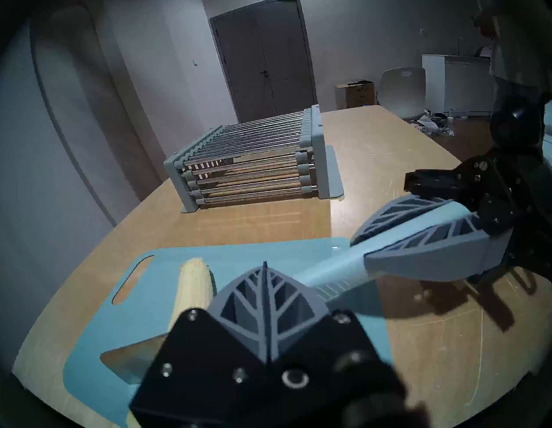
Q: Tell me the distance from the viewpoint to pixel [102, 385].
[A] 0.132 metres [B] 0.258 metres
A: [A]
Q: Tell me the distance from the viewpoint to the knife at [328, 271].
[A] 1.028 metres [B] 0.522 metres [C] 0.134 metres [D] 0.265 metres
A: [C]
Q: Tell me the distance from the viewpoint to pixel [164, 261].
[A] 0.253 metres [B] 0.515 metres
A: [A]
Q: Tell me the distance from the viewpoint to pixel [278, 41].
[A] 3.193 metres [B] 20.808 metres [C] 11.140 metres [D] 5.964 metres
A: [A]
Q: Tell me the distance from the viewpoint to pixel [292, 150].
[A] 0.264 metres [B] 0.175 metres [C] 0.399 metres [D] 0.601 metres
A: [A]
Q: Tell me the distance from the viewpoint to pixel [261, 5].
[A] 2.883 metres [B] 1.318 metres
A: [A]
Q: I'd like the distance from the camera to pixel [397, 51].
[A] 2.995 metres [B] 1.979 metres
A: [A]
